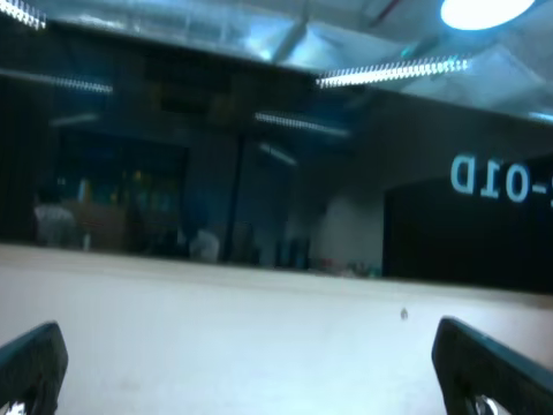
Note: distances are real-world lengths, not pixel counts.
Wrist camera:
How far is point <218, 263> located from point <165, 394>? ~250 millimetres
is the camera less than 350 millimetres away from point <165, 394> no
Using depth, how far is point <242, 228> from point <48, 315>? ~373 millimetres
how far away is point <48, 315> from the camera in this shot ~608 millimetres
